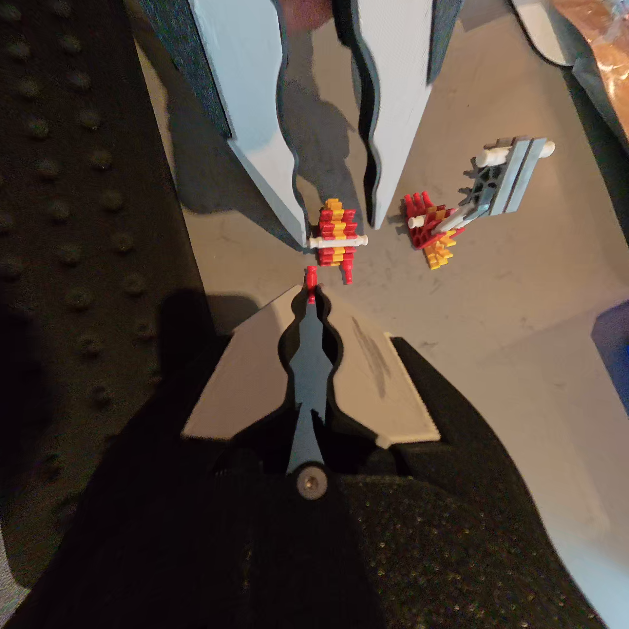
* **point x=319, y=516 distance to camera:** 5cm
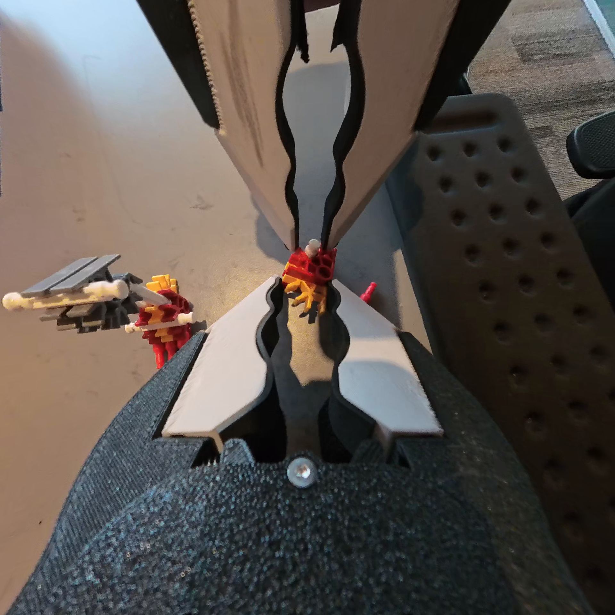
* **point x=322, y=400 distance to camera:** 14cm
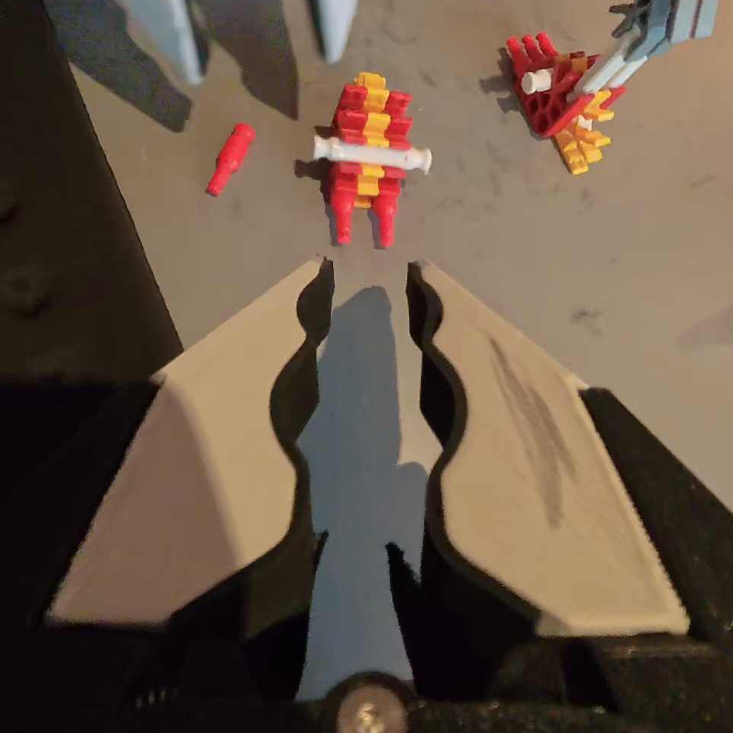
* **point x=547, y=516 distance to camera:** 8cm
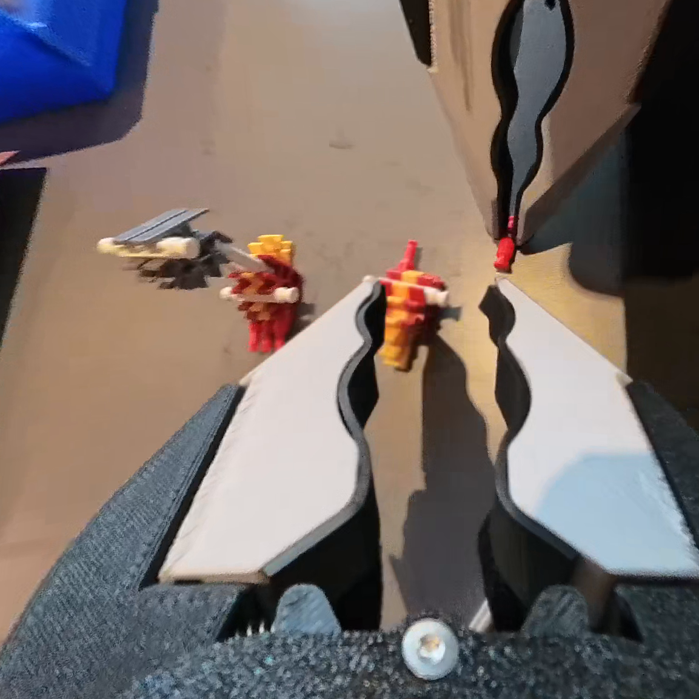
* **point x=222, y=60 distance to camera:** 26cm
